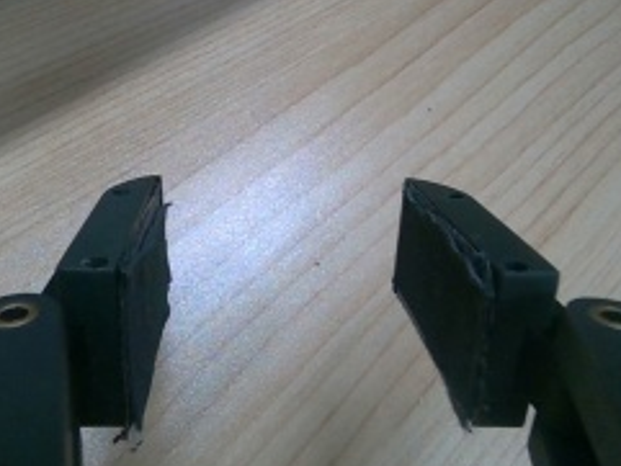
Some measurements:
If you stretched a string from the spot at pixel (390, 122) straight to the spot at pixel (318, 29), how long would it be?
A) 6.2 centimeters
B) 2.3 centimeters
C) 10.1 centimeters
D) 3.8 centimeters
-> D) 3.8 centimeters
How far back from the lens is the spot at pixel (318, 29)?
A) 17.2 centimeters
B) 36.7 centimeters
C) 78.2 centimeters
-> A) 17.2 centimeters
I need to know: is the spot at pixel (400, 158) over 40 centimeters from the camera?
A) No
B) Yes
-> A) No
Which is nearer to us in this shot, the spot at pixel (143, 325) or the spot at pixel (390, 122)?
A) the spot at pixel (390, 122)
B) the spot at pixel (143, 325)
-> B) the spot at pixel (143, 325)
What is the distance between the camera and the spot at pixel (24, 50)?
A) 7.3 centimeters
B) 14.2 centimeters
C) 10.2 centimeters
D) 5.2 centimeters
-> B) 14.2 centimeters
